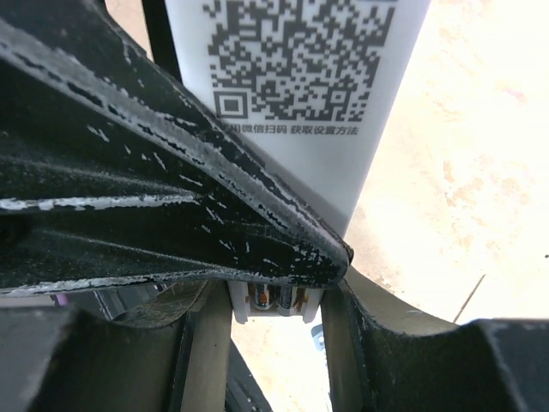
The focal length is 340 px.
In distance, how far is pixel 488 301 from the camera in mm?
297

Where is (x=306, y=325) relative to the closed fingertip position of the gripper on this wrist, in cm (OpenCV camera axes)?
(2.6, 9.1, 17.2)

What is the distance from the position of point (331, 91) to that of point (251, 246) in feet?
0.108

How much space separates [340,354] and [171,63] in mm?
82

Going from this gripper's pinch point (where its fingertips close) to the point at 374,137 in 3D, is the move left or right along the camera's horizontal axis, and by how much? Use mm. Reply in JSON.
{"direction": "right", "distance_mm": 20}

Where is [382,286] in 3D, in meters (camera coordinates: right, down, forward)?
(0.094, 0.070, 0.313)

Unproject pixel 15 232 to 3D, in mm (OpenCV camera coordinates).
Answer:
(-54, 4, 68)

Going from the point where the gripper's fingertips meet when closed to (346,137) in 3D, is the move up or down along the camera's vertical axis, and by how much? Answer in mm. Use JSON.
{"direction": "up", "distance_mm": 33}

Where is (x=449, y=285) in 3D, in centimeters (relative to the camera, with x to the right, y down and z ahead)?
(15.3, 6.7, 30.3)

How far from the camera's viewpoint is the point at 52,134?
0.051 meters

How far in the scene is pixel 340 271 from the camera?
81 mm

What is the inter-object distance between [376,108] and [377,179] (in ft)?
0.873

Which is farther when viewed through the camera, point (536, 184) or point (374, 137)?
point (536, 184)

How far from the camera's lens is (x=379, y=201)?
0.318 meters

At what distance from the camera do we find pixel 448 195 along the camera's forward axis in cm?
30.8

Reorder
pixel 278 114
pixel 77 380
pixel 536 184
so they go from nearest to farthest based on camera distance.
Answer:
pixel 77 380 < pixel 278 114 < pixel 536 184

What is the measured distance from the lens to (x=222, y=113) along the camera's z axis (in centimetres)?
6.1

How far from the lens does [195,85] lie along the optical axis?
56 millimetres

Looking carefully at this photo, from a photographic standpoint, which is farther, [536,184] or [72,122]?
[536,184]

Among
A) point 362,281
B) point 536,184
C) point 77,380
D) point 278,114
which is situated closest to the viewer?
point 77,380

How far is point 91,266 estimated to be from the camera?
0.072 meters

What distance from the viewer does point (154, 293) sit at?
345 mm

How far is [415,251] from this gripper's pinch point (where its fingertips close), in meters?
0.204

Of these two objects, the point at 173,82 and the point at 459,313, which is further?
the point at 459,313

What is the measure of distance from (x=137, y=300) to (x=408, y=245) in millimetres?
275

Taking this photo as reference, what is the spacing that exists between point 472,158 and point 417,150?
4.9cm

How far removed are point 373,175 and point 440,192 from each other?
0.205ft
